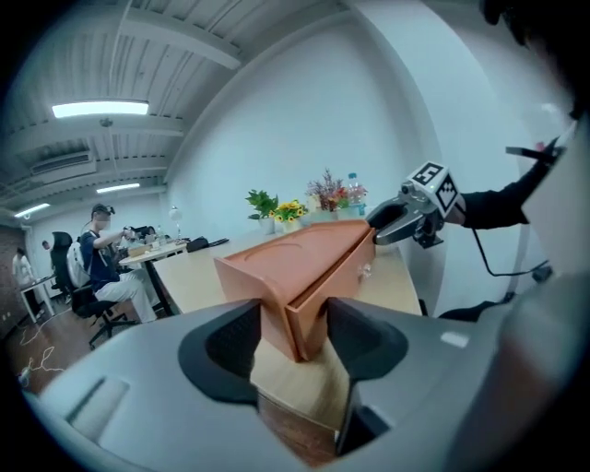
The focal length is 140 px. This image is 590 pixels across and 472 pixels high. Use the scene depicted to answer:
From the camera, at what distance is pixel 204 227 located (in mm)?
2383

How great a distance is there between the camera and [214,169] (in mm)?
1784

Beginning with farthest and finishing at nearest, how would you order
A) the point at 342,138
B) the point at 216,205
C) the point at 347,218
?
1. the point at 216,205
2. the point at 342,138
3. the point at 347,218

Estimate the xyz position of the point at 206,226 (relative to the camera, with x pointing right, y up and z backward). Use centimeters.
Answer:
(-162.0, 13.8, -230.7)

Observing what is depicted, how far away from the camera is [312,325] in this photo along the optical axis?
98 millimetres

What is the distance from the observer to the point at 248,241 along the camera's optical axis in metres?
0.74

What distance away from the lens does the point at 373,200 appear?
0.88 m

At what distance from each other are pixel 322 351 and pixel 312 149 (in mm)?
1208

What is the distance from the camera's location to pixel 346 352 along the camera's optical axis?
0.229 ft

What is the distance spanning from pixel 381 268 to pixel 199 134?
300.4cm

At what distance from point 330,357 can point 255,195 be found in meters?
0.87

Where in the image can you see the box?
[304,253]

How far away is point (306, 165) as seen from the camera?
1.08 m

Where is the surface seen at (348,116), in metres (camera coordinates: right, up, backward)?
(0.385, 0.856, -0.800)

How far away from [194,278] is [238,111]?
1.93 metres

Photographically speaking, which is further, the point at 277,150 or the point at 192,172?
the point at 192,172

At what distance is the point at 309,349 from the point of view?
0.10 meters

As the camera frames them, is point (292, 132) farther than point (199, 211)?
No
